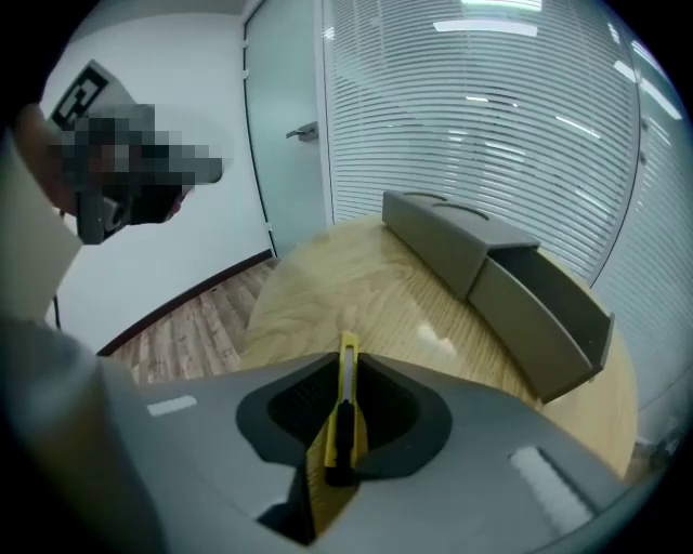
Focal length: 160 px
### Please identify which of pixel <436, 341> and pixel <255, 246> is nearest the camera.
Pixel <436, 341>.

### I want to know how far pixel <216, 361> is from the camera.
Roughly 0.748 meters.

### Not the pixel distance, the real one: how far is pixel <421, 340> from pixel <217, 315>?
Roughly 1.427 meters.

